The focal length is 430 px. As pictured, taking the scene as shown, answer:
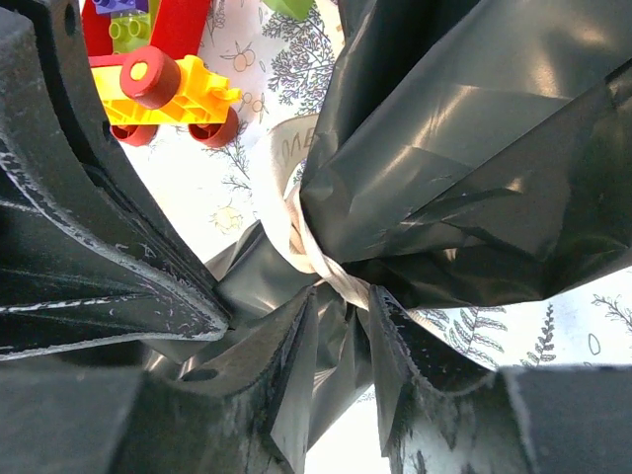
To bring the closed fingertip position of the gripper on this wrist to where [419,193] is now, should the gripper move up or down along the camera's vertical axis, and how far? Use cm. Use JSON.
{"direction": "up", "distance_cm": 3.2}

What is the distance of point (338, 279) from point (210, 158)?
5.74 inches

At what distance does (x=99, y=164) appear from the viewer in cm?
12.2

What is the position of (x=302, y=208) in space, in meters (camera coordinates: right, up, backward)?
(-0.004, 0.009, -0.143)

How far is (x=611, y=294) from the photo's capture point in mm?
165

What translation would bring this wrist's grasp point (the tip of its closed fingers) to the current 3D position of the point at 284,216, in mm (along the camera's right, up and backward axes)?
(-20, 27, 5)

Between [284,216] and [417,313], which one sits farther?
[417,313]

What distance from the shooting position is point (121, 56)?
0.227 metres

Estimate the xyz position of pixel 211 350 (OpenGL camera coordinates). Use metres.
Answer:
(-0.041, -0.045, -0.172)

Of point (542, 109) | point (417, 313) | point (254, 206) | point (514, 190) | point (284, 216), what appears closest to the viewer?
point (542, 109)

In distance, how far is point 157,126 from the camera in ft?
0.918

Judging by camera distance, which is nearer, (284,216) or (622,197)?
(622,197)

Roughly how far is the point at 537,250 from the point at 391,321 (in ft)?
0.193

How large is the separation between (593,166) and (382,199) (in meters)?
0.056

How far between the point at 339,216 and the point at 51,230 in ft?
0.261

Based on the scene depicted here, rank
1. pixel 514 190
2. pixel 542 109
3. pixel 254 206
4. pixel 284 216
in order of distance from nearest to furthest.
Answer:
pixel 542 109 < pixel 514 190 < pixel 284 216 < pixel 254 206

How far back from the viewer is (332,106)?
12.9 centimetres

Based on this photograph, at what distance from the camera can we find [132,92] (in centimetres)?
20.1

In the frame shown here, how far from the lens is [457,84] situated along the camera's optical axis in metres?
0.098

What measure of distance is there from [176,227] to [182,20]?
0.119m

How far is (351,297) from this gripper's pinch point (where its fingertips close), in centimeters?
0.4

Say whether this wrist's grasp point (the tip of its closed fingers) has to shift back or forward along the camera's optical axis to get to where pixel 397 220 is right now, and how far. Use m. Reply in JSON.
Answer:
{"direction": "back", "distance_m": 0.027}

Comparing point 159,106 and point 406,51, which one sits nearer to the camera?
point 406,51

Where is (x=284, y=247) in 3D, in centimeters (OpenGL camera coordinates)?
(-1.0, -0.3, -14.3)

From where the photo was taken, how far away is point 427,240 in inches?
5.13

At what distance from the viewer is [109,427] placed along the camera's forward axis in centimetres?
3.2

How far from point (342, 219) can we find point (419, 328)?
0.043m
